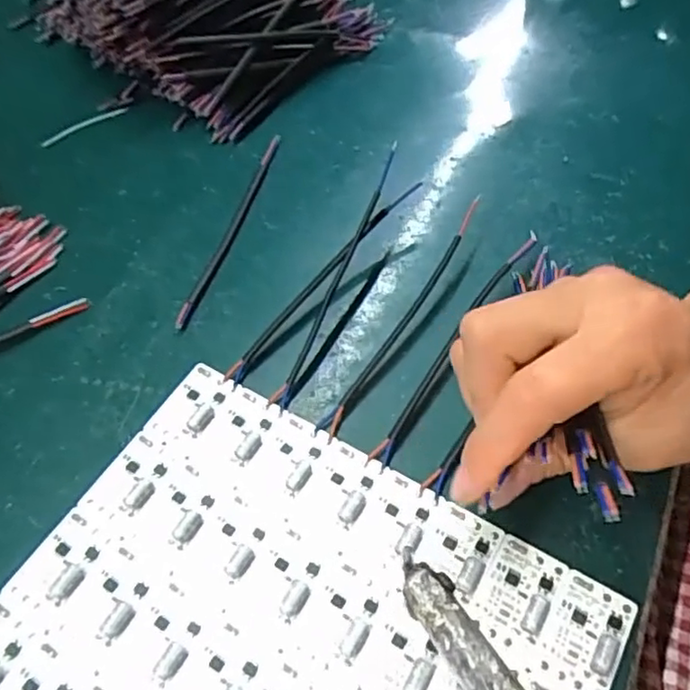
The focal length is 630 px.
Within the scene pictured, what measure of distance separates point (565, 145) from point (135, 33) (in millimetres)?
256

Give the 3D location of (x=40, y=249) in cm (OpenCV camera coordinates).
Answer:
(-15.9, -5.0, 33.0)

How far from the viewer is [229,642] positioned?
22.6 centimetres

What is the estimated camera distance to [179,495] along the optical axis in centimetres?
25.5

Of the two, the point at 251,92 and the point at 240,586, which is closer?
the point at 240,586

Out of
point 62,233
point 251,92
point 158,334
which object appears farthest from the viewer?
point 251,92

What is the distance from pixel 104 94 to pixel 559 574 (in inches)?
14.64

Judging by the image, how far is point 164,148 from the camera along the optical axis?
374 mm

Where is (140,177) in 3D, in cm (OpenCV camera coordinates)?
(-11.7, -9.5, 36.0)

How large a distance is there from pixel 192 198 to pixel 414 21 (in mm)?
213

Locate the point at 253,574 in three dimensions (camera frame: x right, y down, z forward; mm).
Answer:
(-34, 86, 238)

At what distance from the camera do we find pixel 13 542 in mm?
249

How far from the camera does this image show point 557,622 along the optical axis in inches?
8.86

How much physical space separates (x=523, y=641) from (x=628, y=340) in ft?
0.368

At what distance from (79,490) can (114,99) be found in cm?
25.2

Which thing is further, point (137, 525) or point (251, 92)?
point (251, 92)

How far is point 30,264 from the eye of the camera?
0.325 metres

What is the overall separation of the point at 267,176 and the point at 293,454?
0.169 metres

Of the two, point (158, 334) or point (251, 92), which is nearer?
point (158, 334)

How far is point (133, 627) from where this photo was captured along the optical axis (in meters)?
0.229

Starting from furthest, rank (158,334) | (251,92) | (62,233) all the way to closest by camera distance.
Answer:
1. (251,92)
2. (62,233)
3. (158,334)

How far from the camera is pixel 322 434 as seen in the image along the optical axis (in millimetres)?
269

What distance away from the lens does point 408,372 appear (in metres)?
0.283
